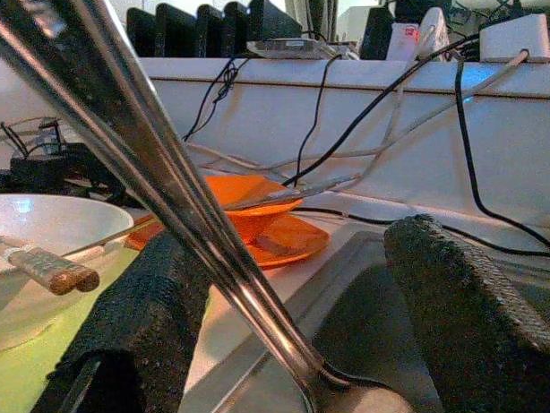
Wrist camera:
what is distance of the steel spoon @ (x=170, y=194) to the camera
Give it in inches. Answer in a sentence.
The z-distance from the camera to the steel spoon @ (x=170, y=194) is 2.4 inches.
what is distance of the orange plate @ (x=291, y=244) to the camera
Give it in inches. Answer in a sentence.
The z-distance from the camera to the orange plate @ (x=291, y=244) is 16.2 inches.
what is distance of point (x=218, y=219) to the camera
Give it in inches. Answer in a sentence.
The z-distance from the camera to point (x=218, y=219) is 2.6 inches.
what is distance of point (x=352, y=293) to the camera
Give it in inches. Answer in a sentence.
The z-distance from the camera to point (x=352, y=293) is 13.7 inches.
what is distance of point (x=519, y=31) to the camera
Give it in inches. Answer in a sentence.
The z-distance from the camera to point (x=519, y=31) is 15.3 inches.
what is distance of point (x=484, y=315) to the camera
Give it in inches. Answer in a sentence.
The z-distance from the camera to point (x=484, y=315) is 2.5 inches.
